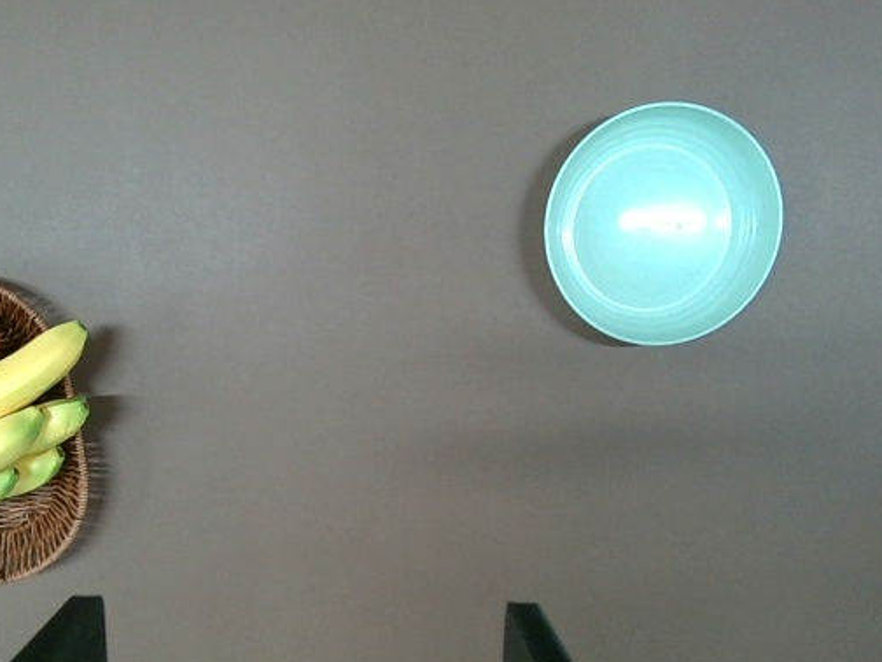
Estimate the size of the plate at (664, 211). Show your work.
True size: about 19.8 cm
Opposite edges: (663, 102), (663, 344)
Apparent size = 344 - 102 = 242 px
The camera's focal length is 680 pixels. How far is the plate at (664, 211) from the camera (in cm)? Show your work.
Distance from the camera = focal length * true size / apparent size = 680 * 19.8 / 242 = 55.6 cm
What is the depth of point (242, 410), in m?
0.61
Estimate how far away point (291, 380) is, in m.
0.61
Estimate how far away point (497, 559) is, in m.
0.63
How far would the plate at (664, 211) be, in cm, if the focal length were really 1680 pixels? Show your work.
Distance from the camera = focal length * true size / apparent size = 1680 * 19.8 / 242 = 137.5 cm
